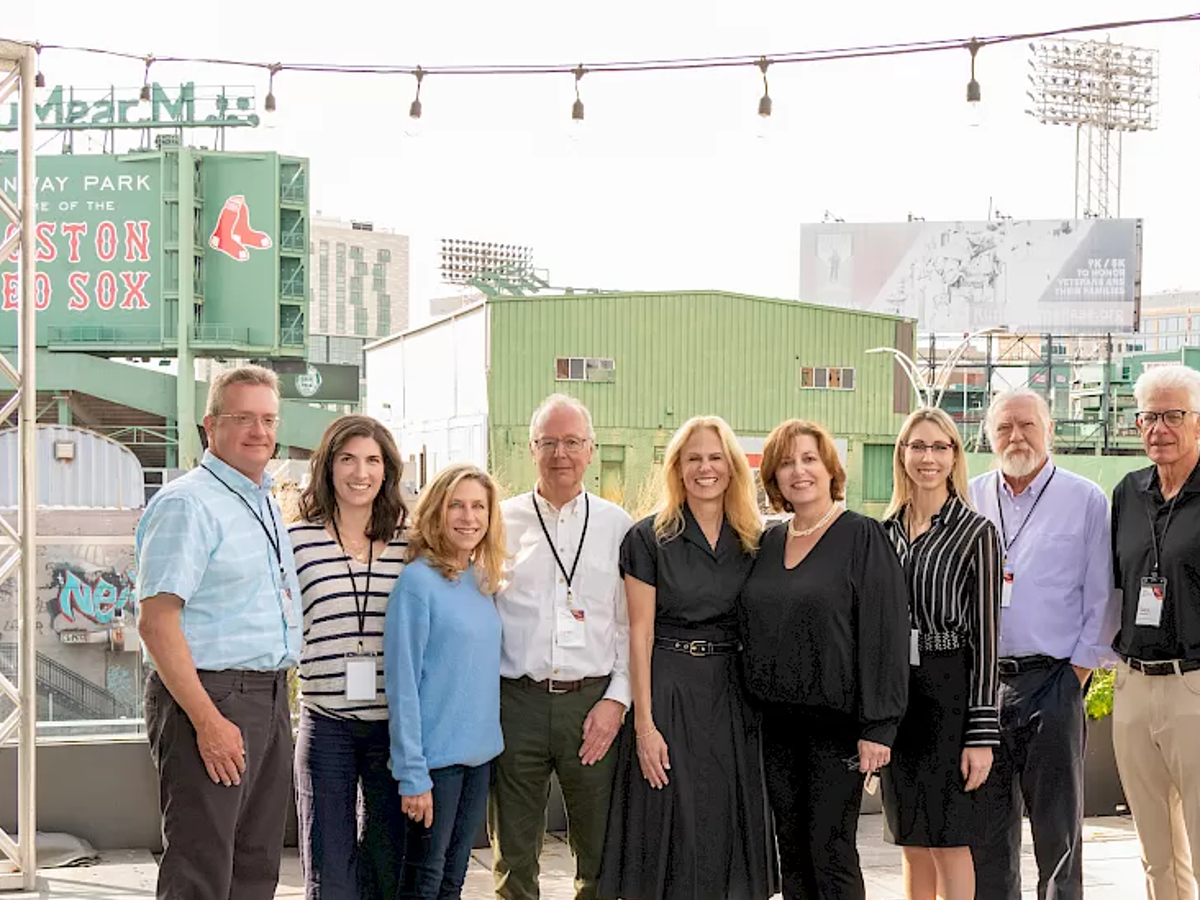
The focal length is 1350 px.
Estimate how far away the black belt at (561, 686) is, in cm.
330.9
